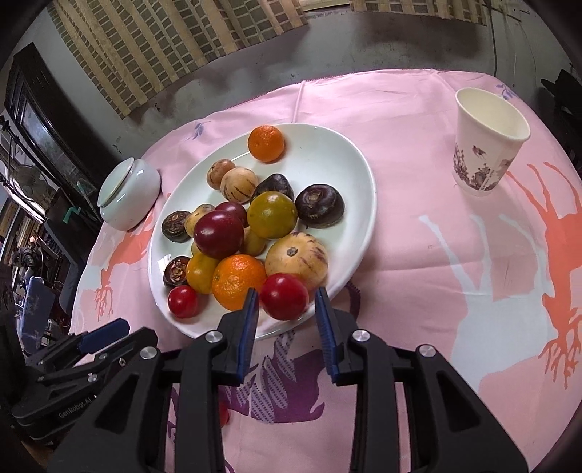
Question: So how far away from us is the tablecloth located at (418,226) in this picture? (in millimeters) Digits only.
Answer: 167

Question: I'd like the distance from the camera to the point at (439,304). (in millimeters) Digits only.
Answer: 133

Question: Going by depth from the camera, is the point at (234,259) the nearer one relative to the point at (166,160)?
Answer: Yes.

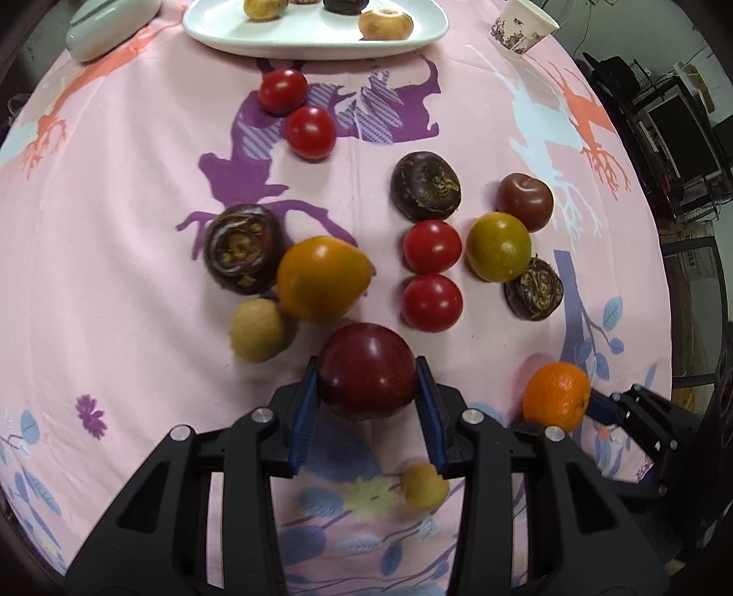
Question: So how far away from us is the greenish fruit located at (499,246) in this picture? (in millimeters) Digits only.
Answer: 134

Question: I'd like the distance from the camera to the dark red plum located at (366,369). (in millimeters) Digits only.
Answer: 96

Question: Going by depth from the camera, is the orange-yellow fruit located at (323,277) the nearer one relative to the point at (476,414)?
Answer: No.

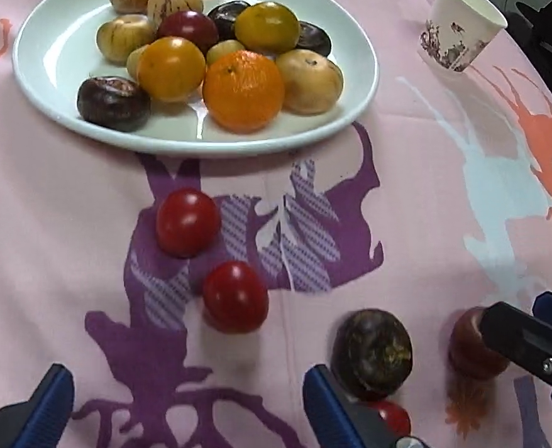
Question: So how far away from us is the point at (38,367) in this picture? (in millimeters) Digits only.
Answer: 141

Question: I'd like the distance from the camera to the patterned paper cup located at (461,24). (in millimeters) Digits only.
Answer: 281

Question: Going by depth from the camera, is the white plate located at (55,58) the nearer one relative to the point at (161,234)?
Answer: No.

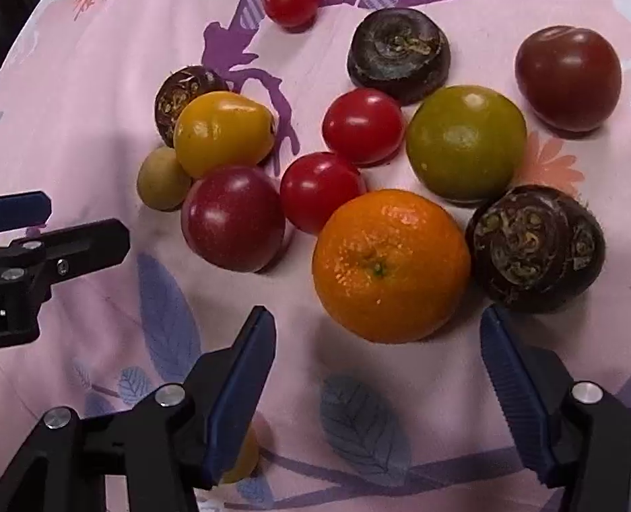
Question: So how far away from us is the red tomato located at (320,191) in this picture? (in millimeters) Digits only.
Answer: 134

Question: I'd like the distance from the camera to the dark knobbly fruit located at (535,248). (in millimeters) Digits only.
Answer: 107

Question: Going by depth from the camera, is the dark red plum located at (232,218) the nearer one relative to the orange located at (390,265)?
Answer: No.

